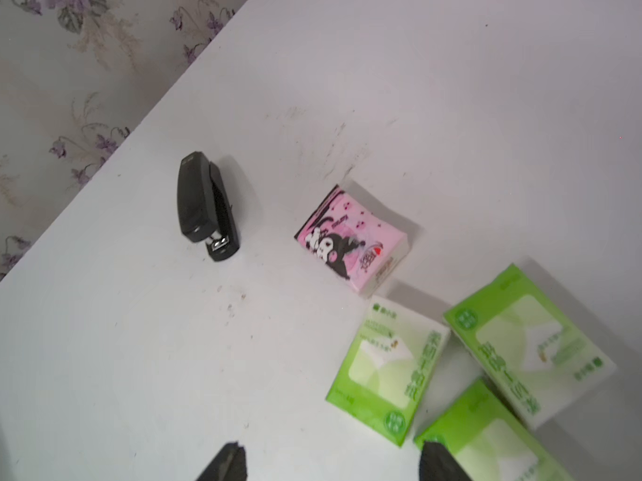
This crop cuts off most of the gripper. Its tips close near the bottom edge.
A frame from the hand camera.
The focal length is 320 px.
How far must I push the gripper forward so the fingertips line up with the green pack near (x=544, y=364)?
~70 mm.
Compute the x-y correction (tool frame, no approach) needed to point the gripper at the black stapler near (x=203, y=204).
Left 104 mm, up 22 mm.
On which side, left or right, of the fingers is the green-white pocket tissue pack near (x=397, y=346)?
Right.
What's the z-distance of the green-white pocket tissue pack near (x=397, y=346) from the camera?
~195 mm.
Sideways move to line up with the green pack near (x=544, y=364), please.
Right 116 mm.
How far forward along the approach axis does the black stapler near (x=203, y=204) sit relative to the gripper's fingertips?
~200 mm.
